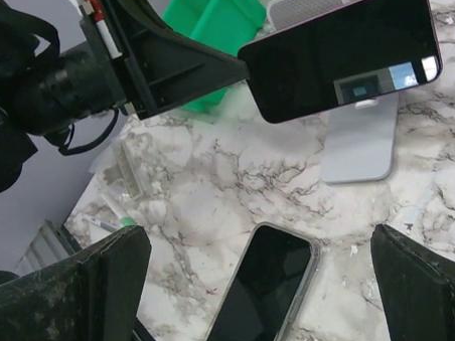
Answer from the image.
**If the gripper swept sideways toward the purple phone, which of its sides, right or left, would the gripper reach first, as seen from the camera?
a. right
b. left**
b.

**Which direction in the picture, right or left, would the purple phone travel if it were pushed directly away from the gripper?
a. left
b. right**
b.

